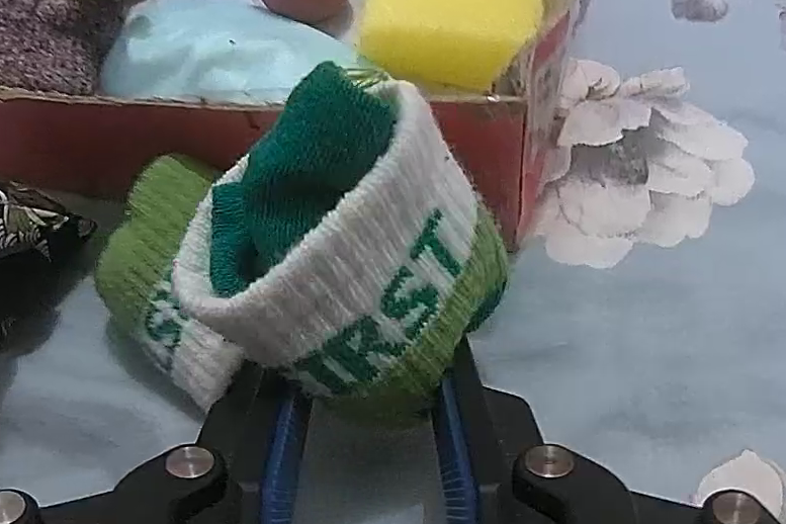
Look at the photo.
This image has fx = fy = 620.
1. What width must the gripper clear to close on the green-and-white sock at (342, 256)? Use cm.
roughly 4.8 centimetres
2. How far away from the viewer does the yellow sponge at (449, 9) sit? Use cm.
roughly 18.6 centimetres
